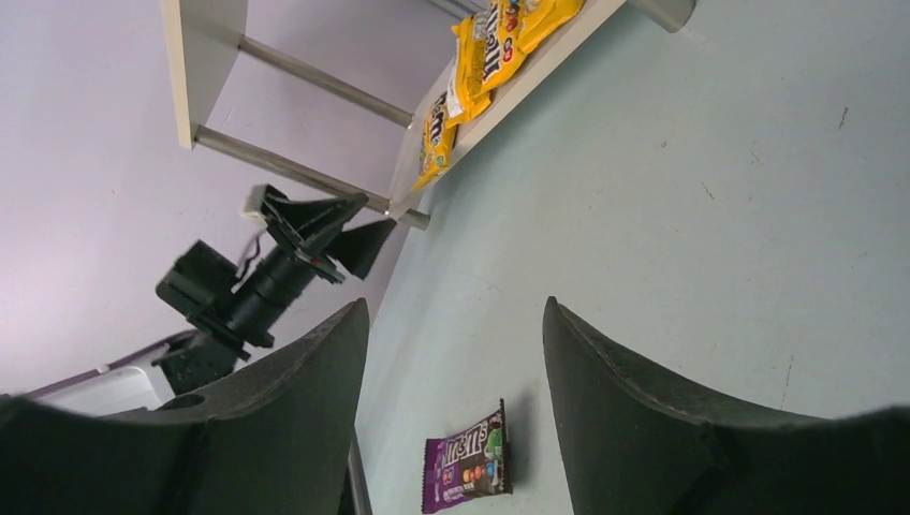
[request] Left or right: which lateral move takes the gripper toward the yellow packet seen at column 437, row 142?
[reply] Left
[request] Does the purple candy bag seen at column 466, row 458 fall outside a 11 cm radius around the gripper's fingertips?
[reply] Yep
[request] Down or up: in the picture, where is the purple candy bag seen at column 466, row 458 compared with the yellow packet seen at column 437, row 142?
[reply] Down
